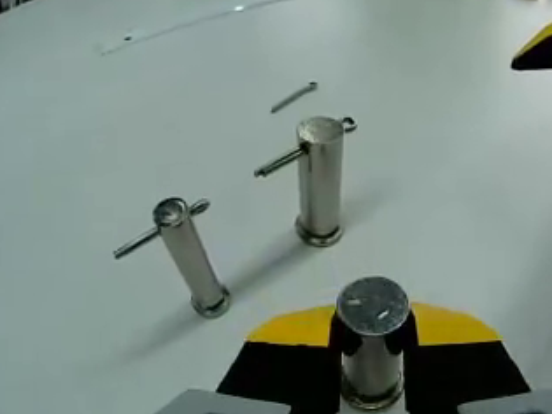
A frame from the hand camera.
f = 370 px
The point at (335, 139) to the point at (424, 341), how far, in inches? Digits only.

3.5

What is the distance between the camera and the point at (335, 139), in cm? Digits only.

14.6

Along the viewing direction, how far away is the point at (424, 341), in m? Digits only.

0.083

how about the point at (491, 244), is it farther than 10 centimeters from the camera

yes

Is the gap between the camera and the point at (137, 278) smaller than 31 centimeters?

yes

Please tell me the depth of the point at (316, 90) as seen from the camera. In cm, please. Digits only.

29.3

